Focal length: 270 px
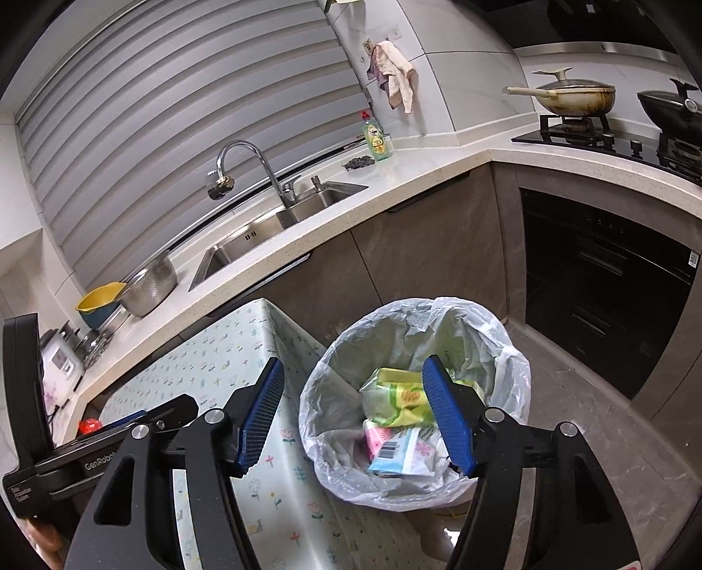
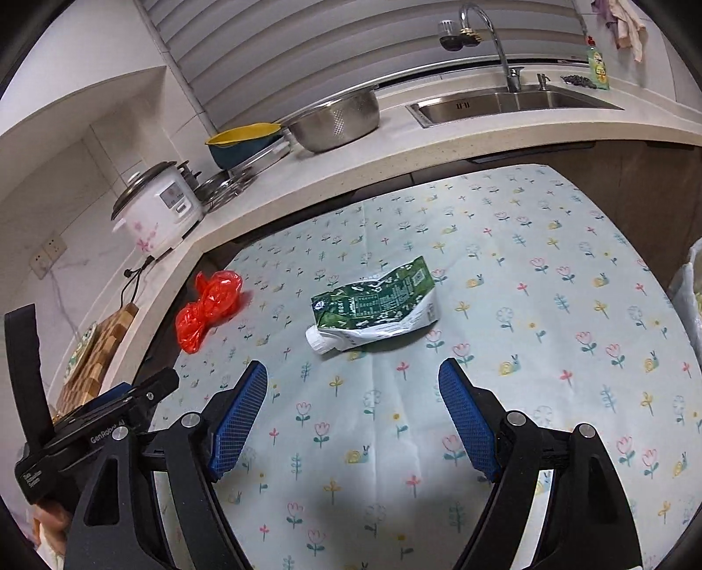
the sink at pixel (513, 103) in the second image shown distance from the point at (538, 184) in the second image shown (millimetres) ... 613
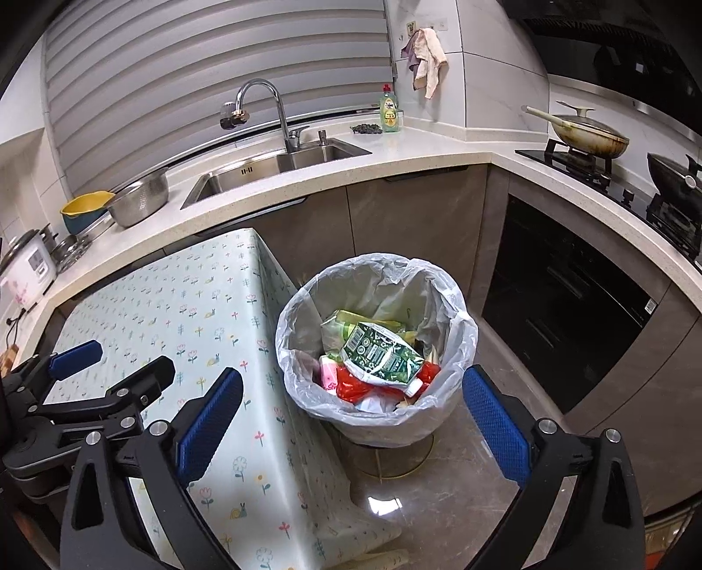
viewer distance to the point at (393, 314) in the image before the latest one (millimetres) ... 236
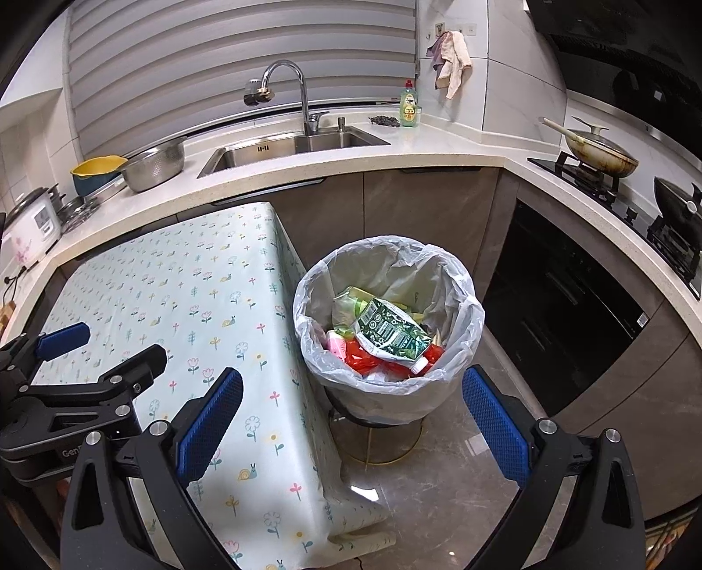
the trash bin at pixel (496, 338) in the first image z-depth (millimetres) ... 261
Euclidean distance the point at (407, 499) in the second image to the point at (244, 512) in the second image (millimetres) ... 151
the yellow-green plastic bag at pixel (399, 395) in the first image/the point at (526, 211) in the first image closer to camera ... yellow-green plastic bag at pixel (399, 395) in the first image
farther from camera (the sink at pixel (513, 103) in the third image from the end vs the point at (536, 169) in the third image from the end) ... sink at pixel (513, 103) in the third image from the end
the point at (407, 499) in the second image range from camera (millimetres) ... 146
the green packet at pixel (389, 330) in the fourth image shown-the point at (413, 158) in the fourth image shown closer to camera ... green packet at pixel (389, 330) in the fourth image shown
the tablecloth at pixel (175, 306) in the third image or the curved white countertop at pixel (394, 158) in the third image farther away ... curved white countertop
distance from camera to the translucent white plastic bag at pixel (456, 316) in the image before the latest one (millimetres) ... 330
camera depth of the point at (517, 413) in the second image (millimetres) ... 71
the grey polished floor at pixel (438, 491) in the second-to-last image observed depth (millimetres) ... 716
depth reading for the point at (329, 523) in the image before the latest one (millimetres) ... 222
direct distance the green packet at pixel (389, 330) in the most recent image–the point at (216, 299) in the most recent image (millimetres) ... 260
